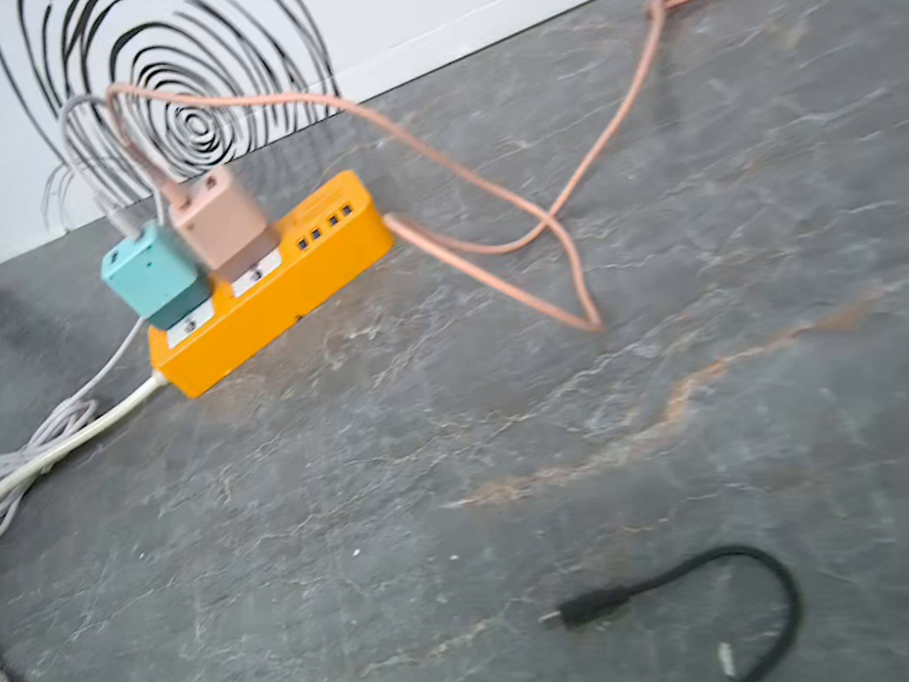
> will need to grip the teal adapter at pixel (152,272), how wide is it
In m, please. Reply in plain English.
From the image, the width of the teal adapter at pixel (152,272) is estimated at 0.046 m.
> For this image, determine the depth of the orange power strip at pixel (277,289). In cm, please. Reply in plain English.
Seen from the camera, the orange power strip at pixel (277,289) lies at a depth of 33.7 cm.
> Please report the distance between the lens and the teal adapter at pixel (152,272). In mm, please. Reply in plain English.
The distance from the camera to the teal adapter at pixel (152,272) is 328 mm.
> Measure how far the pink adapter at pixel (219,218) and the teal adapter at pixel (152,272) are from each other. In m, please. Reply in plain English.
As the crow flies, the pink adapter at pixel (219,218) to the teal adapter at pixel (152,272) is 0.049 m.
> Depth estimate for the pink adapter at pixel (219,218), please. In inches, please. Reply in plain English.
The distance from the camera to the pink adapter at pixel (219,218) is 12.6 in.
